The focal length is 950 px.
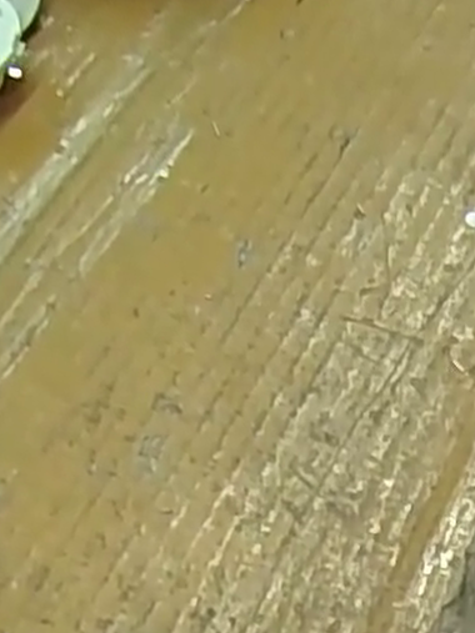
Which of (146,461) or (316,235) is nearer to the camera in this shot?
(146,461)

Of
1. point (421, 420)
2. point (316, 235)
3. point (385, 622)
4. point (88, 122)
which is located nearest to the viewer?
point (385, 622)

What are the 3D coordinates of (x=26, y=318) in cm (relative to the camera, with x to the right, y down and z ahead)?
(-5.3, 0.1, 25.4)

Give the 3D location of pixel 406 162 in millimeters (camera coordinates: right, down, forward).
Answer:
(48, -43, 267)

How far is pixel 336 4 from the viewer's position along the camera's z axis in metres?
0.30

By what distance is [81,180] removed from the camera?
275mm

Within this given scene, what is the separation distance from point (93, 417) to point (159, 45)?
4.79 inches

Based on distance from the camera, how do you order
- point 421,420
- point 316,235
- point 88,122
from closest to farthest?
point 421,420 → point 316,235 → point 88,122

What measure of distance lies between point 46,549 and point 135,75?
0.467 feet

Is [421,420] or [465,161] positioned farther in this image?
[465,161]

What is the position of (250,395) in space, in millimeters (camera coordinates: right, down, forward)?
(3, 20, 237)

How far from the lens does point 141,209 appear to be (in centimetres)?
26.7

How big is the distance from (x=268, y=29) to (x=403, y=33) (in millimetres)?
42

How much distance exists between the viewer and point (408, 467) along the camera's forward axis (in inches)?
8.80

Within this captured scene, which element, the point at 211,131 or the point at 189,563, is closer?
the point at 189,563

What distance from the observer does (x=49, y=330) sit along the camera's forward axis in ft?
0.83

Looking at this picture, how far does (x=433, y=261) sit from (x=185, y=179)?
74mm

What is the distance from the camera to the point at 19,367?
249mm

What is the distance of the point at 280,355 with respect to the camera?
0.24 m

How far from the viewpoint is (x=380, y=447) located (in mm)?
227

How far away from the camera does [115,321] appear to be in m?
0.25

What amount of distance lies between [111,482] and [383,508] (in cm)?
6.5

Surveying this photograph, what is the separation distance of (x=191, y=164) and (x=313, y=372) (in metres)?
0.07
